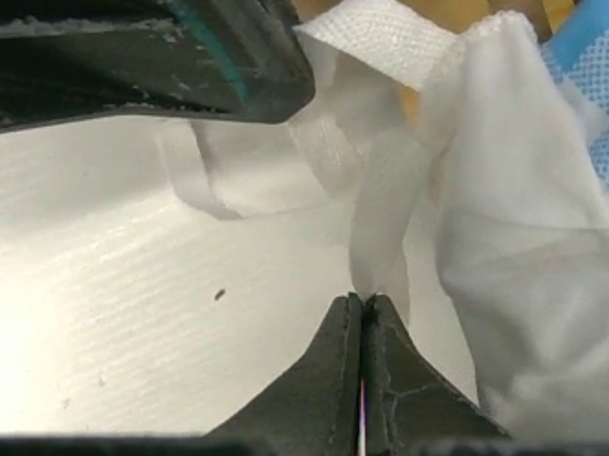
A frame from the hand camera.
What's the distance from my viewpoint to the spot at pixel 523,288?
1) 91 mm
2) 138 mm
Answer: 1) 91 mm
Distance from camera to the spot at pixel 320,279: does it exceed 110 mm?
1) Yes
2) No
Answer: 1) Yes
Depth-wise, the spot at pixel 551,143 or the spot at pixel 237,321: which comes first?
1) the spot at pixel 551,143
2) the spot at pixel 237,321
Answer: 1) the spot at pixel 551,143
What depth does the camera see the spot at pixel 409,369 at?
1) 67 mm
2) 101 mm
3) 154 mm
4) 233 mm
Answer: 2) 101 mm
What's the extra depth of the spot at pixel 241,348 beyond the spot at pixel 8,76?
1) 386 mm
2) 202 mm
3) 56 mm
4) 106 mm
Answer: 4) 106 mm
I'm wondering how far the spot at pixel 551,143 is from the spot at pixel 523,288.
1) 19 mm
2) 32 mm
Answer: 1) 19 mm
